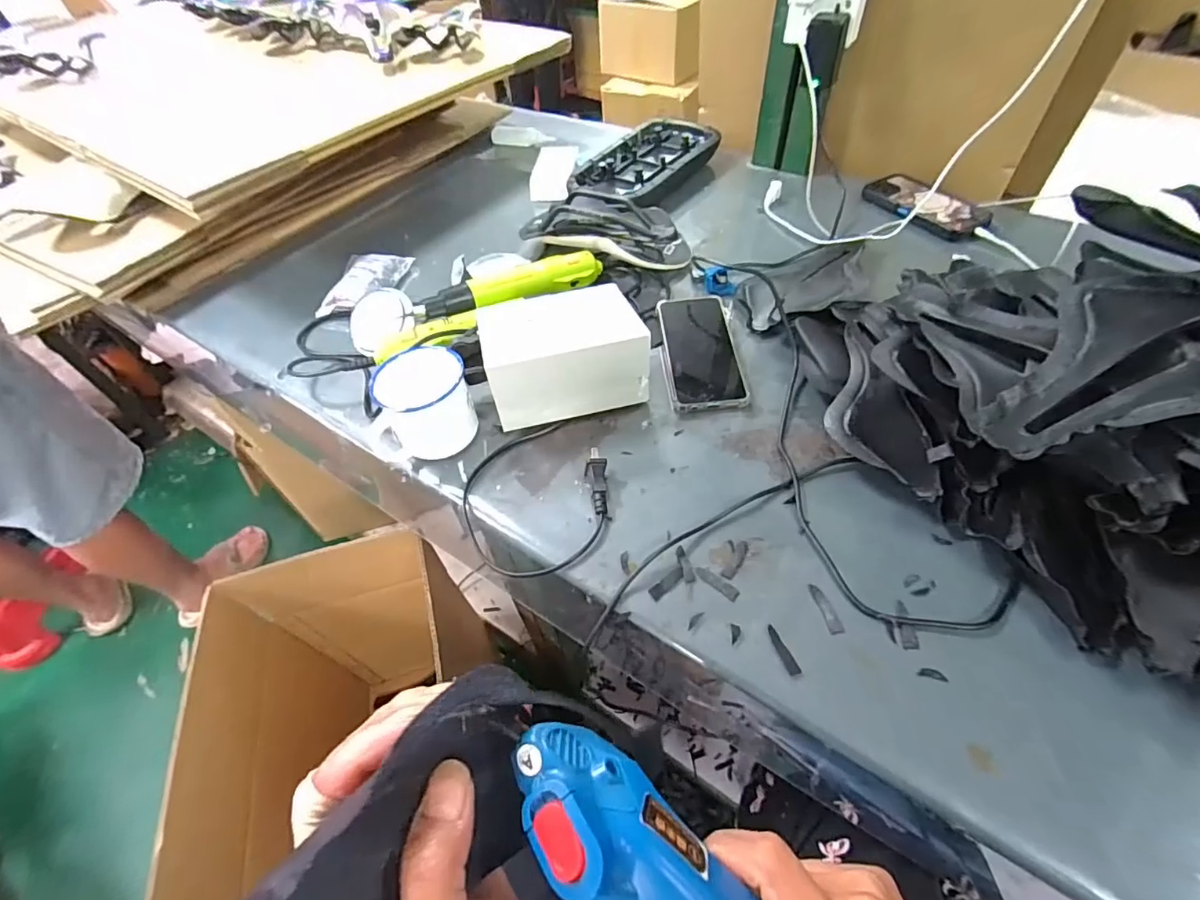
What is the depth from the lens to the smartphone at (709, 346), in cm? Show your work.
Edge pixels: (689, 298), (712, 408)
True size parallel to the image plane ≈ 12.8 cm
Size in pixels = √((712 - 689)² + (408 - 298)²) = 112 px
Focal length ≈ 530 px
Depth = focal length × true size / size in pixels = 530 × 12.8 / 112 = 60.6 cm
